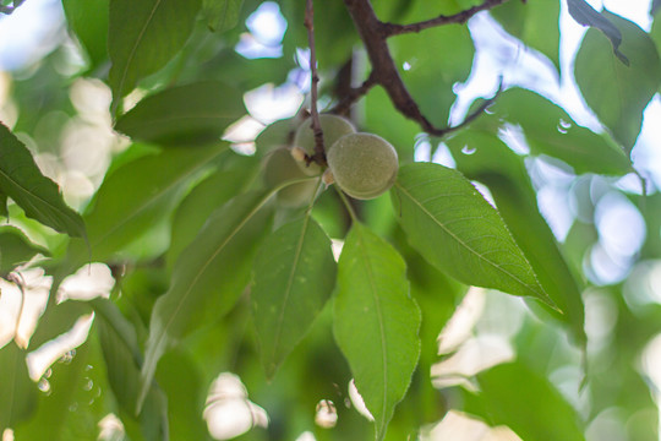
From where this photo was taken, how far away is the surface at x=276, y=306? Roughly is fine. Don't use digits. thirty-seven centimetres
Checking: how far is the drooping leaf at x=207, y=276 from my camera right now? Roughly is fine. Don't use digits. thirty-eight centimetres
Tell me which of the unripe peach at x=362, y=164 and the surface at x=240, y=67 sits nearer to the lens. the unripe peach at x=362, y=164
Is the surface at x=375, y=178 in front of the surface at x=493, y=139, as seen from the camera? (yes/no) yes
